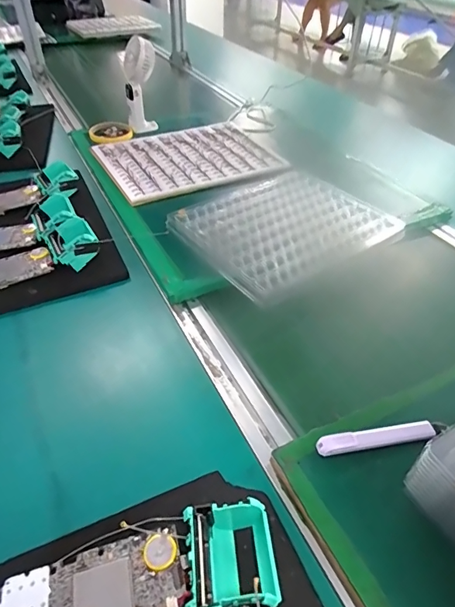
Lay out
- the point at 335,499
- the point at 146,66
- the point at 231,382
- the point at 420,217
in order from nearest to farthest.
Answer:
the point at 335,499, the point at 231,382, the point at 420,217, the point at 146,66

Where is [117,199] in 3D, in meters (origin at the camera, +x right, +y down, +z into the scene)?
(-0.193, -0.183, 0.746)

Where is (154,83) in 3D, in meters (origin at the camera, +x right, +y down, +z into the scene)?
(-0.289, -0.867, 1.670)

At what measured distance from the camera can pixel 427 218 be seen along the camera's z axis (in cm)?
71.1

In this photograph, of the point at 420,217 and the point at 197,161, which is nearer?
the point at 420,217

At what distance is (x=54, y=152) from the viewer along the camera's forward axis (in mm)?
1017

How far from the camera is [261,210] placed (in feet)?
2.25

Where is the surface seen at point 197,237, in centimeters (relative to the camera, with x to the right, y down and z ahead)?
(-4.4, -9.6, 62.2)

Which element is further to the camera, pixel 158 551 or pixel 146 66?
pixel 146 66

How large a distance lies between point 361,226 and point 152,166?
1.357 feet

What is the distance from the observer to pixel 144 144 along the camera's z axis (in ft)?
3.00

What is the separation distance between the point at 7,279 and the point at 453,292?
694 mm

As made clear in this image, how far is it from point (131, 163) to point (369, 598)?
2.532 ft

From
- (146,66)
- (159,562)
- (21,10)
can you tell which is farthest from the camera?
(21,10)

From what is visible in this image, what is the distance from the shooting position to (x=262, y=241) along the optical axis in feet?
2.03

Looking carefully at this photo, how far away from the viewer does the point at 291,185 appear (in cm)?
75.9

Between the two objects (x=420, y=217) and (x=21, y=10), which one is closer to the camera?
(x=420, y=217)

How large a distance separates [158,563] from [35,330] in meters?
0.37

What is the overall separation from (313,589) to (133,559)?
0.14 meters

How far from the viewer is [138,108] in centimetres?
97.1

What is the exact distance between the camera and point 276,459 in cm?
38.1

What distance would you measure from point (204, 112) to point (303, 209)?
1.12m

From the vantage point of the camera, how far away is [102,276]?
58.9 cm
